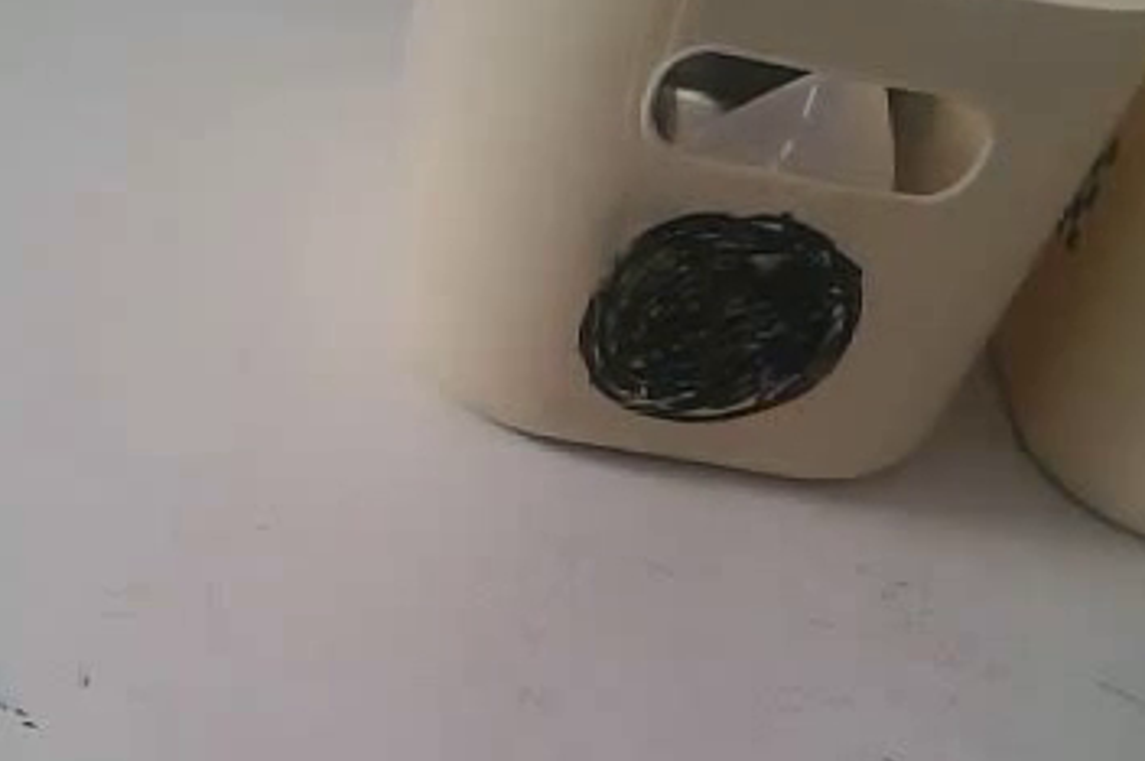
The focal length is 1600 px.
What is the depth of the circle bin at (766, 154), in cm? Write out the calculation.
True span ≈ 15.7 cm
Edges: (414, 152), (1091, 152)
Apparent span = 1091 - 414 = 677 px
Distance from the camera = focal length × true span / apparent span = 1600 × 15.7 / 677 = 37.1 cm
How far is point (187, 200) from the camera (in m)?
0.490
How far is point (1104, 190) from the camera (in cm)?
43.1
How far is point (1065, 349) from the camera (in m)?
0.446
